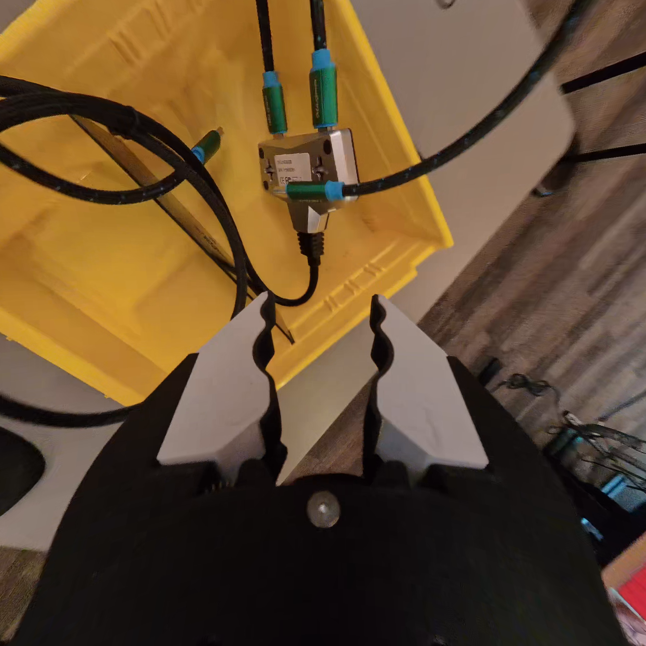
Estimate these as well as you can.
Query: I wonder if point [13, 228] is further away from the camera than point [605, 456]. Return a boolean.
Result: False
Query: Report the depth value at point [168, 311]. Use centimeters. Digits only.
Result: 26.1
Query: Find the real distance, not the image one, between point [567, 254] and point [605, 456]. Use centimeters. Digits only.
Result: 191.4
